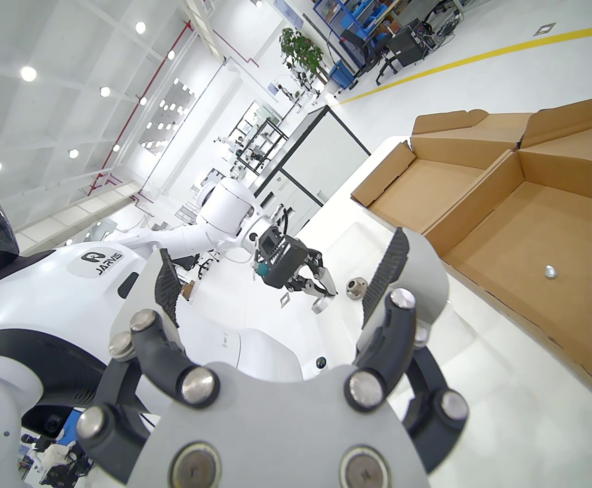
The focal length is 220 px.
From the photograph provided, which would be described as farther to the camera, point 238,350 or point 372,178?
point 372,178

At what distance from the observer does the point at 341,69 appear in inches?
155.63

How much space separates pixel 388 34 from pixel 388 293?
4.520 metres

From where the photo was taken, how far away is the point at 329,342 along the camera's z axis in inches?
19.62

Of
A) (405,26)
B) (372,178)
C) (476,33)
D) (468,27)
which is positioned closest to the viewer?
(372,178)

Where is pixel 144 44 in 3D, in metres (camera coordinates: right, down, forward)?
(-2.767, -3.815, 4.134)

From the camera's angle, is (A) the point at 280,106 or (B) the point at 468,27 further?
(A) the point at 280,106

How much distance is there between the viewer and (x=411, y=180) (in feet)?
1.949

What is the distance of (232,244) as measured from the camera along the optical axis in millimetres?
406

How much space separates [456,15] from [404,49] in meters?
0.770

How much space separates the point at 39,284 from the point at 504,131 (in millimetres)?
818

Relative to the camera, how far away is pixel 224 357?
0.450m

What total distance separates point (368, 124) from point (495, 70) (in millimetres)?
1530

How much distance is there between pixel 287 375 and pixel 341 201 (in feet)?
1.968

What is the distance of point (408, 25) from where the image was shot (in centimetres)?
268.2

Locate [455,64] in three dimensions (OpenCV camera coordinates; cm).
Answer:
(175.7, -177.2, 208.7)

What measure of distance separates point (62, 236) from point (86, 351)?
6.675 metres

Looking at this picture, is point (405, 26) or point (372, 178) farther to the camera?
point (405, 26)

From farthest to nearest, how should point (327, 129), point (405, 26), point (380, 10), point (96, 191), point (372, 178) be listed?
point (96, 191) → point (380, 10) → point (405, 26) → point (327, 129) → point (372, 178)

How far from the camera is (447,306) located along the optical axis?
1.141 ft

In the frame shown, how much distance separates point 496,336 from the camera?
0.275m

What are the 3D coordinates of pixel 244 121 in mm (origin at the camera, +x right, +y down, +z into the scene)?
(-1035, -2890, 5544)

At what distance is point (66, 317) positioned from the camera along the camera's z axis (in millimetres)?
294
